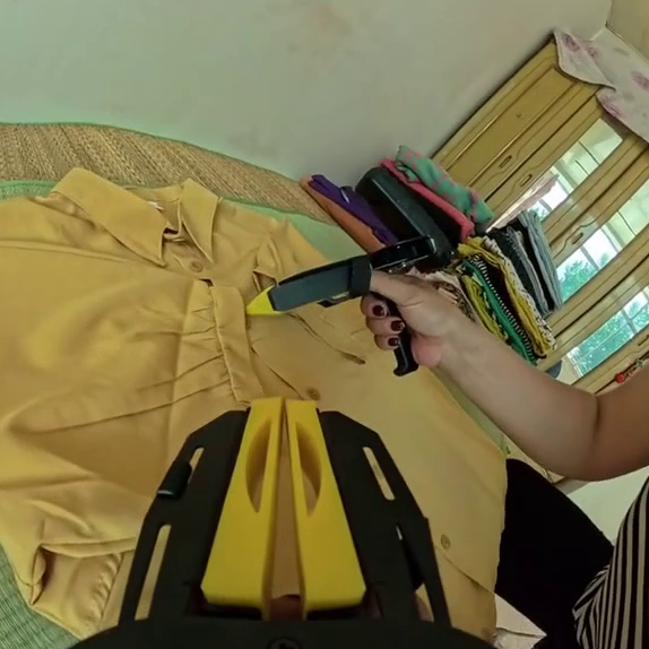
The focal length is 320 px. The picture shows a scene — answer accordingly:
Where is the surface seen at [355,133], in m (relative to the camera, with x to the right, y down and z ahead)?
(0.147, -0.827, 1.279)

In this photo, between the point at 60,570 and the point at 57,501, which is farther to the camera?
the point at 57,501

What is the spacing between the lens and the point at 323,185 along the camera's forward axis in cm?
116.9

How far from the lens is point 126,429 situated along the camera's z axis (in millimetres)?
189

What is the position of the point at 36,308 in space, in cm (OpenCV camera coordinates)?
(-24.0, -3.2, 20.2)

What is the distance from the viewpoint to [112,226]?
1.077ft

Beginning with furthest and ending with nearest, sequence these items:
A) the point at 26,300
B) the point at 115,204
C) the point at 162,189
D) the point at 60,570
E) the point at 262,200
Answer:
the point at 262,200, the point at 162,189, the point at 115,204, the point at 26,300, the point at 60,570

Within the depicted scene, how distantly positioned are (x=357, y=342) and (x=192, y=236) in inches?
11.75

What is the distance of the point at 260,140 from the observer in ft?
3.22

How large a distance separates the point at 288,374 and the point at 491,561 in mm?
407

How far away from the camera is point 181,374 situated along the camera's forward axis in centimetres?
25.4

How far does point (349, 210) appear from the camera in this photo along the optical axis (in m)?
1.11

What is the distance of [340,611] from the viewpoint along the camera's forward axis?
0.157 feet

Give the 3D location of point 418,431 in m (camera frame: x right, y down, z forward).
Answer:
(0.150, 0.159, 0.463)

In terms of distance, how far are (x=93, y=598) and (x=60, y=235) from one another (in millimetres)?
352

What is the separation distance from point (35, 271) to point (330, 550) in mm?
336

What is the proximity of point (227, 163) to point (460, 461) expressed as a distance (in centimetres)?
94.4

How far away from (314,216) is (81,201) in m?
0.77

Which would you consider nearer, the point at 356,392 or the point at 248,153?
the point at 356,392

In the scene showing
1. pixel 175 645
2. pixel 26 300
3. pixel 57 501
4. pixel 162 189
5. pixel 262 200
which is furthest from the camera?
pixel 262 200

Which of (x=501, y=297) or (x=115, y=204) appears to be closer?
(x=115, y=204)

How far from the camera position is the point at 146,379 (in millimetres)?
228

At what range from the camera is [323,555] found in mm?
58
